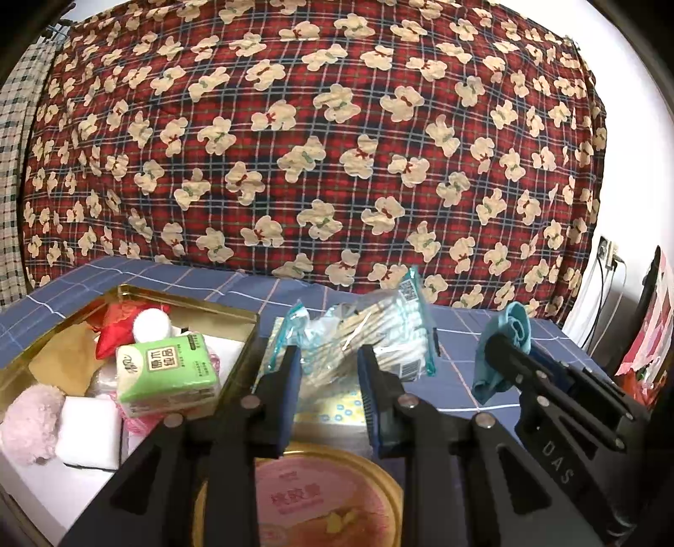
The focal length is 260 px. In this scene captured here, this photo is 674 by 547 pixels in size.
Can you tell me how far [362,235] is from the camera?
17.34 inches

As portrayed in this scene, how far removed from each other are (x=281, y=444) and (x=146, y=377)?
4.14 inches

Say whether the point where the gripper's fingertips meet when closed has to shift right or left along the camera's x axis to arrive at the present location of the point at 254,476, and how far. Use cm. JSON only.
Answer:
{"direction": "left", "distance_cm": 1.9}

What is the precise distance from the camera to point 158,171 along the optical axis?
36.7cm

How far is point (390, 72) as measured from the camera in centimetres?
31.2

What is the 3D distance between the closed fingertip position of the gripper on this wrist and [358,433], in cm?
6.1

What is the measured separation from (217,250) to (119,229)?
0.910 feet

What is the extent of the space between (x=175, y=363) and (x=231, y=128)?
0.382 meters

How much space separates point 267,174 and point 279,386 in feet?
1.245

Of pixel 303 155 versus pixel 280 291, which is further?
pixel 280 291

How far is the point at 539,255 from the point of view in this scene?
454 mm

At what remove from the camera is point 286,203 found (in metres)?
0.409

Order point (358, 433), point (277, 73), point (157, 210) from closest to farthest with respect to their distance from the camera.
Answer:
point (358, 433) < point (277, 73) < point (157, 210)

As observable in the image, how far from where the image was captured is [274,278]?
0.456 m

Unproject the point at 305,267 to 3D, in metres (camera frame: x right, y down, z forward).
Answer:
(-0.044, -0.036, 0.467)

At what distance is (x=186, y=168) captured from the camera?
0.369 metres

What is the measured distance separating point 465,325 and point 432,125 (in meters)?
0.366

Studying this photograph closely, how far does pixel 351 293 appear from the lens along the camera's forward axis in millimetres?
465

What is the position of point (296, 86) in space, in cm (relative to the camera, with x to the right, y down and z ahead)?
(-5.3, -32.8, 32.3)

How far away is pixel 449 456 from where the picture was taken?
0.167 ft

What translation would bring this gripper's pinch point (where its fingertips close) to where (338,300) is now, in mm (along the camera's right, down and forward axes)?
(16, -14, 300)

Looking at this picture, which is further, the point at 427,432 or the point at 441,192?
the point at 441,192

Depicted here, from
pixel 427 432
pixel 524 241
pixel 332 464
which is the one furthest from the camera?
pixel 524 241

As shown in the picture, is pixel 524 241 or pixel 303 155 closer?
pixel 303 155

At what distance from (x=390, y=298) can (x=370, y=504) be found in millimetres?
109

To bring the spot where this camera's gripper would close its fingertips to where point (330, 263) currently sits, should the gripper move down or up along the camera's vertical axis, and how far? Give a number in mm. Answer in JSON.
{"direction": "up", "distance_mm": 79}

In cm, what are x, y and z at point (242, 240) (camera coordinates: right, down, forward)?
(-15.4, -8.4, 43.6)
